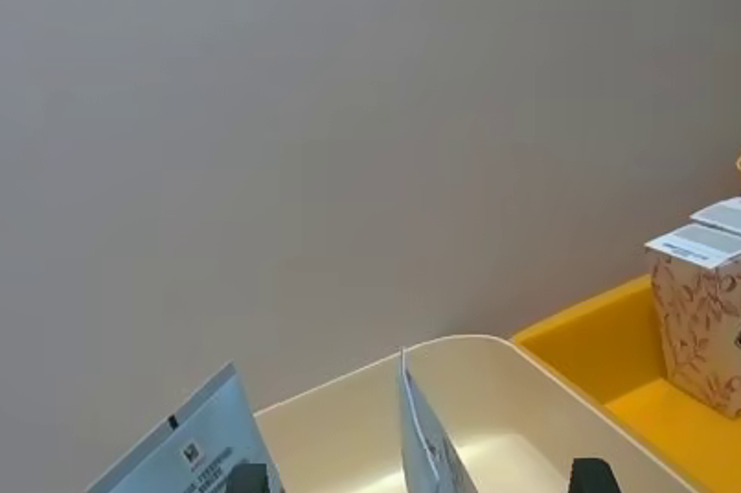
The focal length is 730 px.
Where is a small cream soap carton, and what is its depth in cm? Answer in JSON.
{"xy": [710, 273], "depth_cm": 37.8}
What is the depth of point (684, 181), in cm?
47.0
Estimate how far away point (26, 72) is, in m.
0.355
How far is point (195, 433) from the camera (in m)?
0.252
